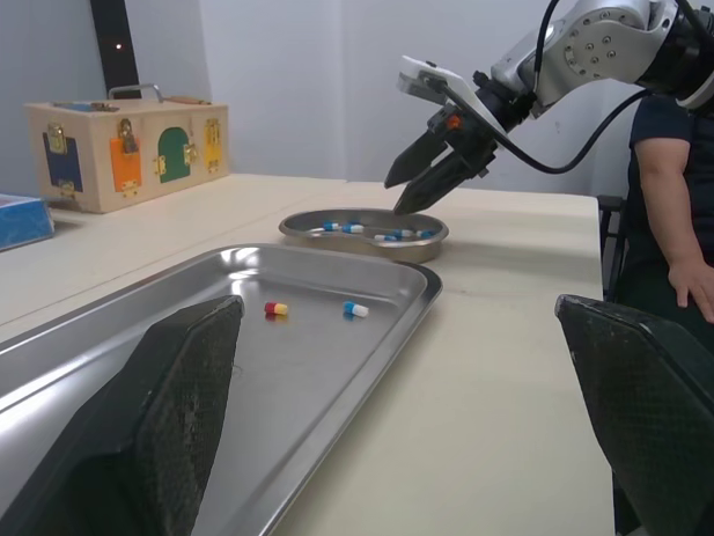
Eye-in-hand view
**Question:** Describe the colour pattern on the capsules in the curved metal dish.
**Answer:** They are two-toned, with blue and white sections.

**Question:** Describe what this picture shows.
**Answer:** A robot arm with a dark two-fingered gripper reaches over a curved metal dish of blue and white capsules on a pale table, with a metal tray holding two more capsules in front and a person seated at the right.

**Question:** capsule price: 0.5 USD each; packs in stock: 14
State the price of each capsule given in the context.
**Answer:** Each capsule costs 0.5 USD.

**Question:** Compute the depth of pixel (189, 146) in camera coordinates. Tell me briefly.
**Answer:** 0.736 m from the camera.

